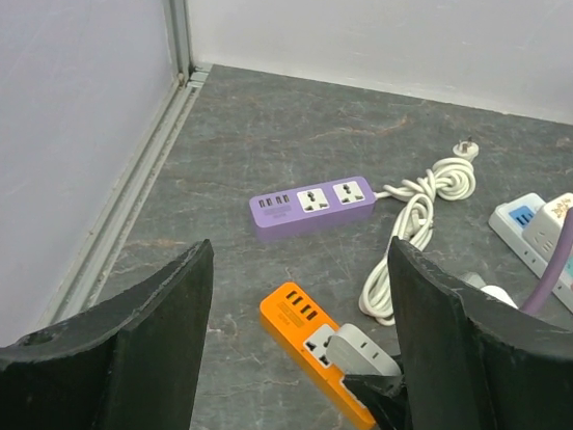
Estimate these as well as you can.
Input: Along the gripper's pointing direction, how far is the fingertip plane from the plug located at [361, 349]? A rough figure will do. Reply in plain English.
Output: It's 6 cm.
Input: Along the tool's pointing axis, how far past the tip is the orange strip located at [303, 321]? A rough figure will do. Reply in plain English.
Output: About 11 cm along the axis.
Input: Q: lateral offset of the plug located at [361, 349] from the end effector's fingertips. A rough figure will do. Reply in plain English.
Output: It comes to 5 cm right.
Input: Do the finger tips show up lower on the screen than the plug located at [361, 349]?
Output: No.
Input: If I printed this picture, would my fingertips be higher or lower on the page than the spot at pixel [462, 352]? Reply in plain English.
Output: In the picture, the fingertips appear higher than the spot at pixel [462, 352].
